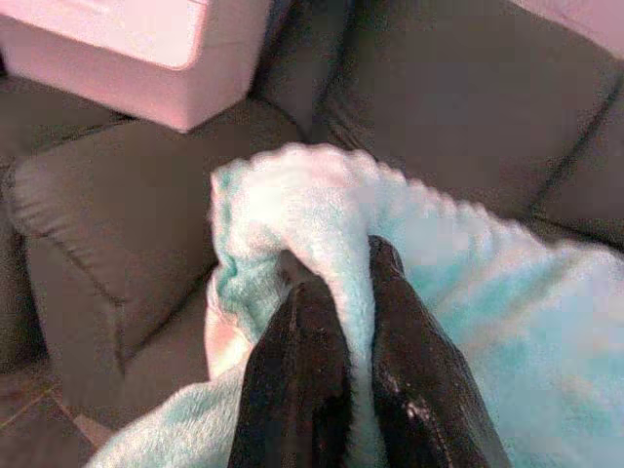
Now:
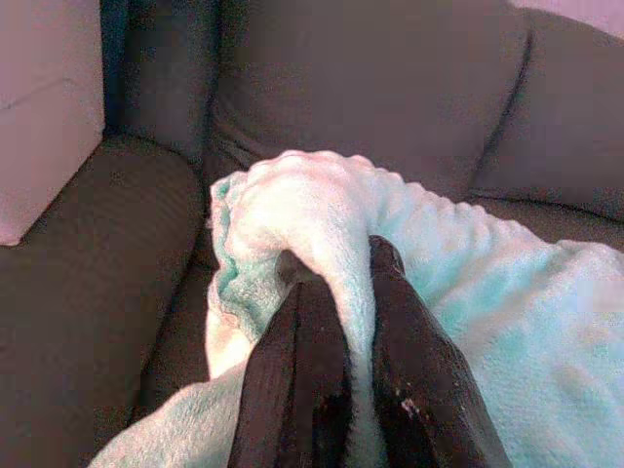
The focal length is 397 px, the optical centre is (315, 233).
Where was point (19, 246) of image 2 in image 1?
[186, 136]
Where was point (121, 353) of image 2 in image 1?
hidden
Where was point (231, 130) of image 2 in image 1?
[338, 109]
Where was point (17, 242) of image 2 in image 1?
[186, 134]
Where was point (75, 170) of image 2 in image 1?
[226, 108]
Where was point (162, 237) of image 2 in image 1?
hidden
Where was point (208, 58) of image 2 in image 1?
[336, 54]
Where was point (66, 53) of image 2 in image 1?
[245, 29]
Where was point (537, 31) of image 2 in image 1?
out of view
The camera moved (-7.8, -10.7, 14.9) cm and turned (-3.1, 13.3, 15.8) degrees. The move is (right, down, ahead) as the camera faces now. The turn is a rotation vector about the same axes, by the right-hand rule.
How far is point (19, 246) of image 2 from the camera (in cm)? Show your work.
In image 1: (186, 136)
Lens distortion: small
Corrected for the turn = (186, 136) rotated by (3.1, -13.3, -15.8) degrees = (43, 158)
Parallax in y = 158 − 246 = -88 px
Pixels from centre = 158 − 233 = -75 px
Depth = (focal length × move down − pixels from centre × move ahead) / parallax = (397 × (-10.7) − (-75) × 14.9) / (-88) = (-4247.9 − (-1117.5)) / (-88) = -3130.4 / (-88) = 35.6 cm
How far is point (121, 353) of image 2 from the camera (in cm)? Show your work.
In image 1: hidden, so can't triangulate
Depth ≈ 36.3 cm
